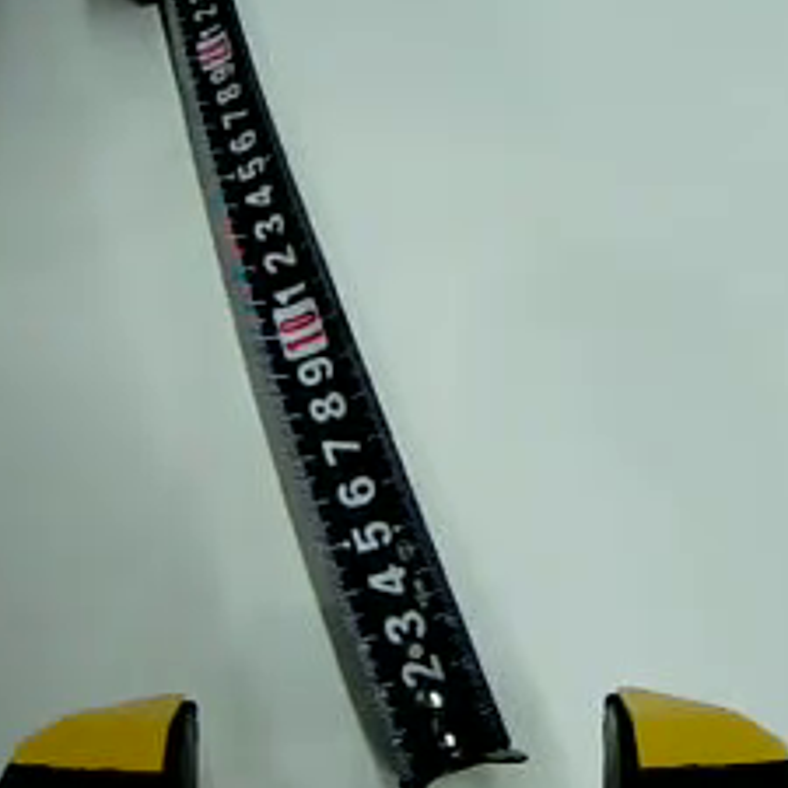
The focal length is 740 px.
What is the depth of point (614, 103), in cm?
22.0
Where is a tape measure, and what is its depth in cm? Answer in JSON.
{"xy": [429, 705], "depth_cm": 13.4}
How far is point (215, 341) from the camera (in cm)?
17.7
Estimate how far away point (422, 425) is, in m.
0.173
